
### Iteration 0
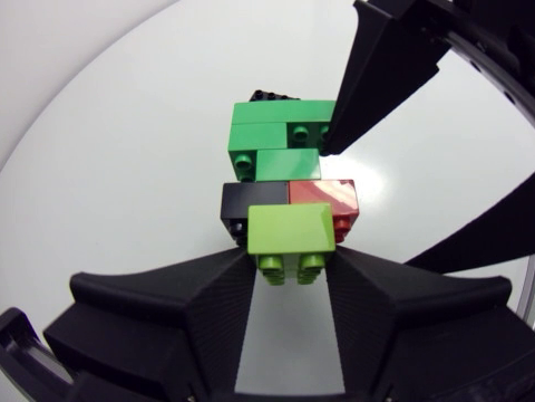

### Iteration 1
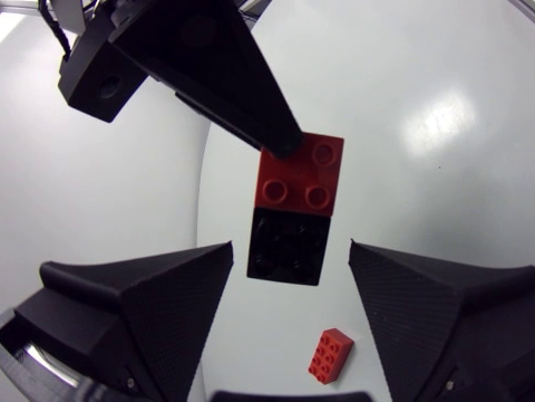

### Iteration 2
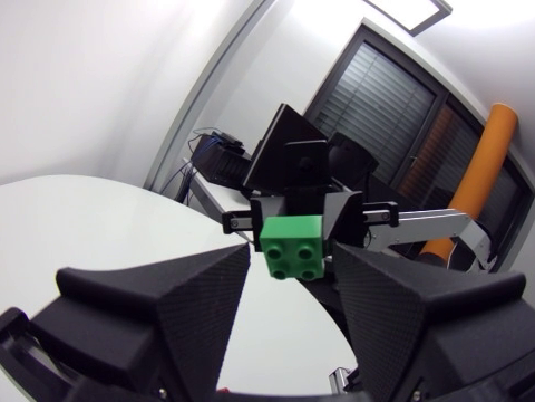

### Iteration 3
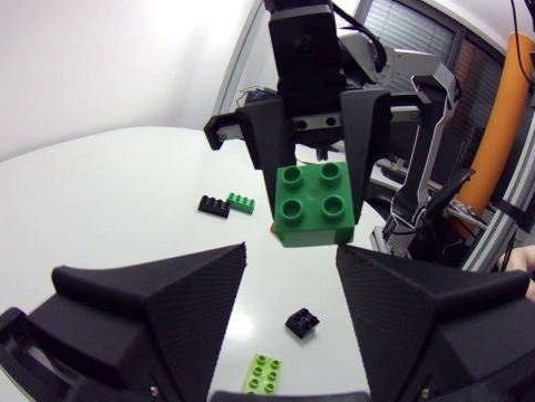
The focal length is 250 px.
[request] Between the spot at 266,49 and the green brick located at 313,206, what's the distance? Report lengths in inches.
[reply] ~93.6 inches.
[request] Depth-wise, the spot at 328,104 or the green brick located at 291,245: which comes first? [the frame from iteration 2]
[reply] The green brick located at 291,245.
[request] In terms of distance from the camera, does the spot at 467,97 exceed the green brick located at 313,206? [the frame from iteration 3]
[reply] Yes.
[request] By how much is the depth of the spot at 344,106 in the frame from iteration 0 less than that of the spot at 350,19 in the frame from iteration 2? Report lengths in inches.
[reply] 70.8 inches.
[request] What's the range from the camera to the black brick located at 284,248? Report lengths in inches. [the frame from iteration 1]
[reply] ~4.0 inches.
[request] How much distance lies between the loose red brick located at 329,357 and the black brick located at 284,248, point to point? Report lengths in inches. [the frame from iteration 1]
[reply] ~7.9 inches.
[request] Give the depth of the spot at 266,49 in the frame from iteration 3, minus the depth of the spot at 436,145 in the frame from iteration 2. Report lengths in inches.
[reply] -20.7 inches.
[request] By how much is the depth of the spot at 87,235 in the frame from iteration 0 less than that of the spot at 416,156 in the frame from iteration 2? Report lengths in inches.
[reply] 92.1 inches.
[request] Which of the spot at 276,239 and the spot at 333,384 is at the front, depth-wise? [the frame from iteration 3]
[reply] The spot at 333,384.
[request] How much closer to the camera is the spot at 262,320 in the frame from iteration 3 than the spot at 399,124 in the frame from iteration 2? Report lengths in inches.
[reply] 87.6 inches.
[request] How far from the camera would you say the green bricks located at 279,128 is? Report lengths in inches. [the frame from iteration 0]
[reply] ~5.3 inches.
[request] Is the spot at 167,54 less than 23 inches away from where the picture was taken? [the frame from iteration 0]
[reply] Yes.
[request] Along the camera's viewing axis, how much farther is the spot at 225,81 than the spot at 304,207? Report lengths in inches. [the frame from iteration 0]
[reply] ~9.0 inches.
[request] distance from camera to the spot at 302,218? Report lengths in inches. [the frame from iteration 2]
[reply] ~5.4 inches.
